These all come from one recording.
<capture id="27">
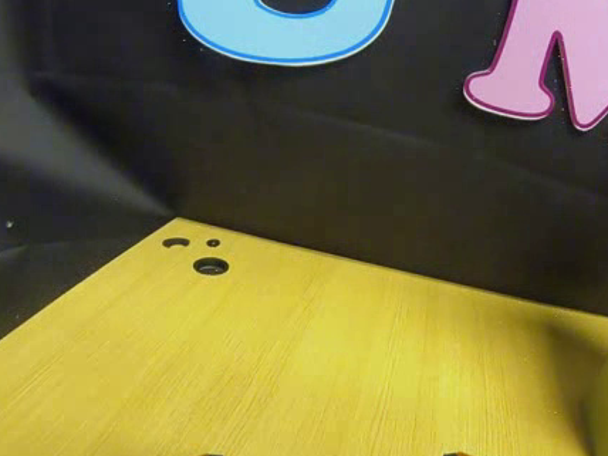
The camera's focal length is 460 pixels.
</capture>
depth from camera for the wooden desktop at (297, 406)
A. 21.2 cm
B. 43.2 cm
B
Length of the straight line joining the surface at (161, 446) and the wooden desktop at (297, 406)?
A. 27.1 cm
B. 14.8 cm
B
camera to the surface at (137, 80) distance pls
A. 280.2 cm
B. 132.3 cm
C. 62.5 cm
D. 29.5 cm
C
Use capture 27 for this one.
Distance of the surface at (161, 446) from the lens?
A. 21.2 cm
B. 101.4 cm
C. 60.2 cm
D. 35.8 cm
D
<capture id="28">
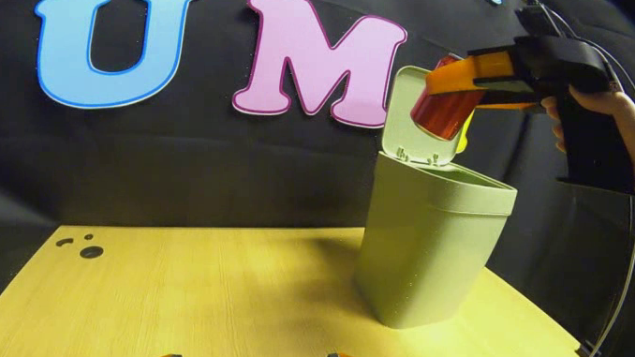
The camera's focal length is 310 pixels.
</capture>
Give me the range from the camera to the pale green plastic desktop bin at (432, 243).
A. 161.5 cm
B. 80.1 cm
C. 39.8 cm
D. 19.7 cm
C
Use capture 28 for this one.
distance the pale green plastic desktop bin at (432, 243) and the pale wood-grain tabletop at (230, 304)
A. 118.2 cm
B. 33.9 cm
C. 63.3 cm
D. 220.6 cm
B
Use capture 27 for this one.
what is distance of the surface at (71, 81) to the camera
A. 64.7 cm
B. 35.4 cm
A
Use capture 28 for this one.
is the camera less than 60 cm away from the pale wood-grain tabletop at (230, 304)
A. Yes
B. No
A
